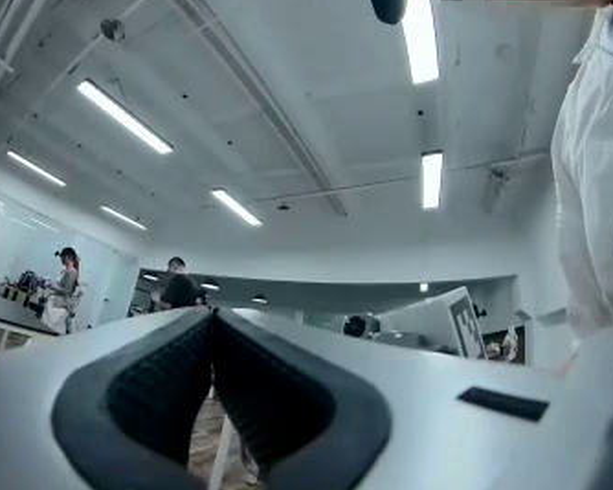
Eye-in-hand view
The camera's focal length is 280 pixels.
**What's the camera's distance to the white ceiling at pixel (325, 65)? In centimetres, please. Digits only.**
225

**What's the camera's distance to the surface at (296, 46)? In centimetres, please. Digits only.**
205

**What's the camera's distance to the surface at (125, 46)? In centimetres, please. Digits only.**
189

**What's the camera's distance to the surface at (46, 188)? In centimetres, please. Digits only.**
335

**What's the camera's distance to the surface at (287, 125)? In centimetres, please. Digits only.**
274

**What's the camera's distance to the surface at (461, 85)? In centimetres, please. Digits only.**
247

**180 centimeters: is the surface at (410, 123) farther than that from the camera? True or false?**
True

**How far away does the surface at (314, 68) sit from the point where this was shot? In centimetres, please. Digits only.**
228

